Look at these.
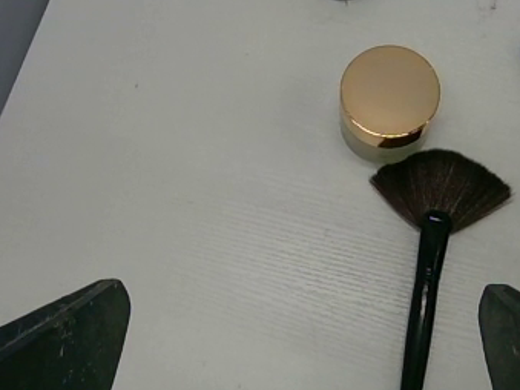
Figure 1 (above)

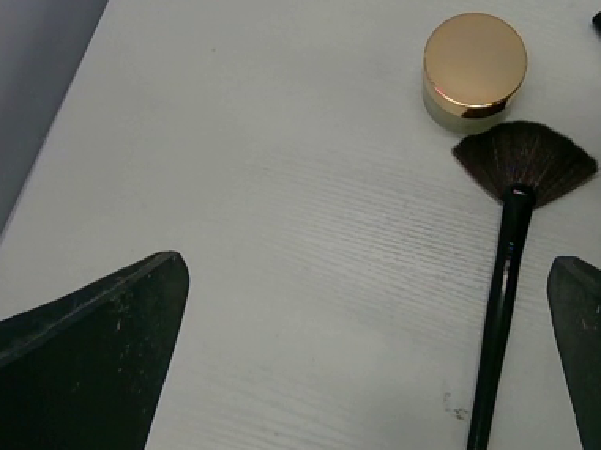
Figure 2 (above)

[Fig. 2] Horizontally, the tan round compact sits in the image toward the right.
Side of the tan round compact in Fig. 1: right.
